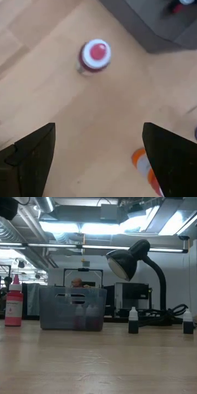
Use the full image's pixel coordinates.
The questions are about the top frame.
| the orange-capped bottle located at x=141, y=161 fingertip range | 0.182 meters |
